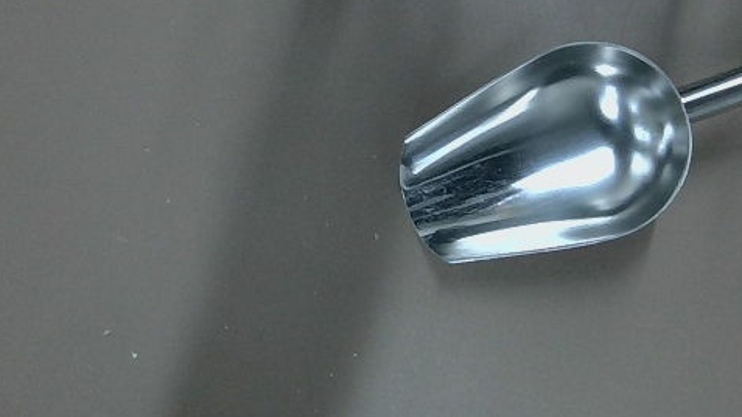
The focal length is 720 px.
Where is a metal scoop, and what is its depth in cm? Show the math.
Pixel: (568, 153)
Edge pixels: (603, 43), (678, 192)
Size in the image = √((678 − 603)² + (192 − 43)²) = 167 px
Real size ≈ 8.0 cm
Depth = focal length × real size ÷ size in the image = 720 × 8.0 ÷ 167 = 34.5 cm
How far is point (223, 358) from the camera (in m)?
0.383
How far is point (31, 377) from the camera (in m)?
0.384
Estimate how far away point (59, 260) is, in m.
0.390
